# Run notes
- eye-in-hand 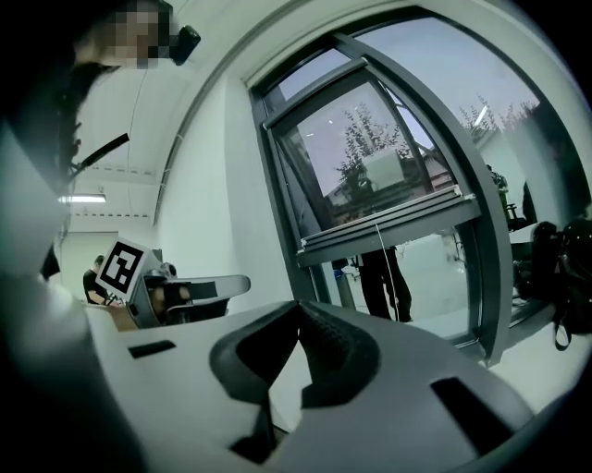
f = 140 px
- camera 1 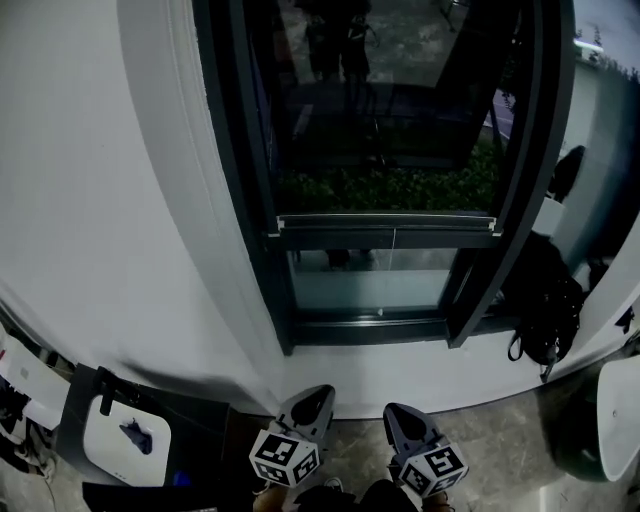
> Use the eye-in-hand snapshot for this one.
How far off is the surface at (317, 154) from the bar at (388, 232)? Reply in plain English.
Around 18.4in, point to point.
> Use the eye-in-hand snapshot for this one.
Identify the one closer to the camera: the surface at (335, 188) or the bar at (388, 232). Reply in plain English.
The bar at (388, 232), by the look of it.
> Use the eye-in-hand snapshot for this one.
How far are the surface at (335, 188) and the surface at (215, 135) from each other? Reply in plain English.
The distance is about 27.2in.
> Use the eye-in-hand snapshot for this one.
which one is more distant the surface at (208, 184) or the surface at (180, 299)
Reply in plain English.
That's the surface at (208, 184).
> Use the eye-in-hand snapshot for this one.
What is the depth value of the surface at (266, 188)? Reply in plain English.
I'd estimate 27.1in.
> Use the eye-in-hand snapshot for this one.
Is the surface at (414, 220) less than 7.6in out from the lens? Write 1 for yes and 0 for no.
0
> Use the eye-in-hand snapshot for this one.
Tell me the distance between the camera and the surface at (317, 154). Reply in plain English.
It's 24.1in away.
